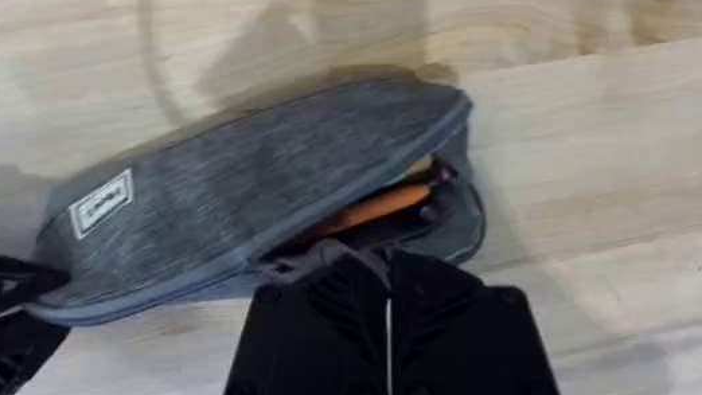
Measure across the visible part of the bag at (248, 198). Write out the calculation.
True span ~ 24.0 cm
Edges: (39, 234), (467, 161)
Span in pixels = sqrt((467 - 39)**2 + (234 - 161)**2) = 434 px
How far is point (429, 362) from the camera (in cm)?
12.0
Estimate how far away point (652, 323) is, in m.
0.384
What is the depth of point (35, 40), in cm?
24.6
